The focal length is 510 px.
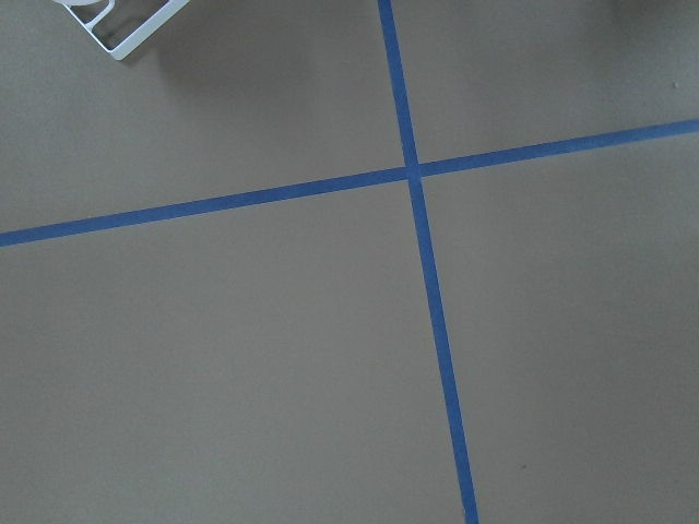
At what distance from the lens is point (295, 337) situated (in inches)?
14.79

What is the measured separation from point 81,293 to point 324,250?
0.18 m

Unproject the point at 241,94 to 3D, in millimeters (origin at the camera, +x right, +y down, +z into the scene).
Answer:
(-81, -128, 380)

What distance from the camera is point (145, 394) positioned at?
375mm

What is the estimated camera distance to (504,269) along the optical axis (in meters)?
0.38

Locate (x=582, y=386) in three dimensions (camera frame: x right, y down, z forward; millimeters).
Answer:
(171, 90, 374)

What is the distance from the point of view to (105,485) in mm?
374

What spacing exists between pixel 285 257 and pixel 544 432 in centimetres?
23.0

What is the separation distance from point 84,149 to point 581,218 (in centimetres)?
37.4

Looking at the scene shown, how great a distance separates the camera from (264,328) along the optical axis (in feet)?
1.23

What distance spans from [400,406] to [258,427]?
106 mm

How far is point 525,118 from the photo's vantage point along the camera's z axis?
14.91 inches

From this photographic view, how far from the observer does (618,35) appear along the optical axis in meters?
0.38

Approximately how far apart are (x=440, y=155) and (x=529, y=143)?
0.07m

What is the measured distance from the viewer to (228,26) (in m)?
0.38

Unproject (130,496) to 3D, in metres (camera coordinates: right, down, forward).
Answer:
(-0.162, 0.171, 0.374)

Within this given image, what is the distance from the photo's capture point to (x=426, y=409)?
0.37 m

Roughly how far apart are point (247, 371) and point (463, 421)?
0.16m
